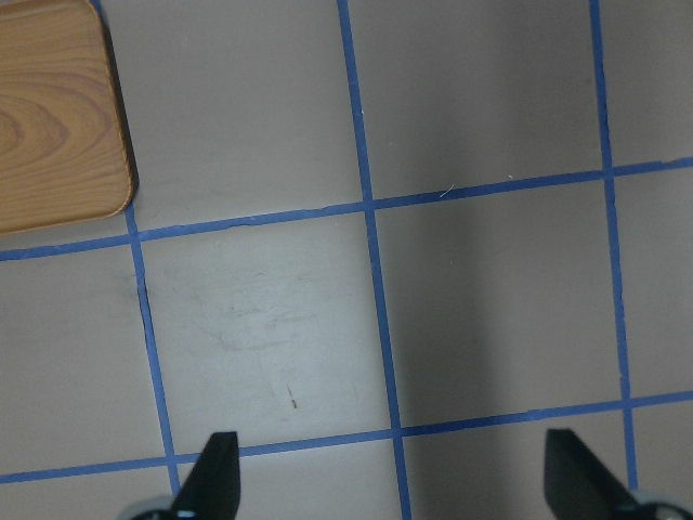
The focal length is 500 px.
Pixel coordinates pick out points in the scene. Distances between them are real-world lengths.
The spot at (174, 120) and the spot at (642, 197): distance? It's about 47.6 centimeters.
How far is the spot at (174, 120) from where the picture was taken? It's about 50.2 centimeters away.
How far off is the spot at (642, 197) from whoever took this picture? Around 50.2 centimeters.
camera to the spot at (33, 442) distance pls 53.4 centimeters or so.
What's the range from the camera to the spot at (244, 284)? Estimated at 51.6 centimeters.
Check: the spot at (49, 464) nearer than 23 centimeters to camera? No.
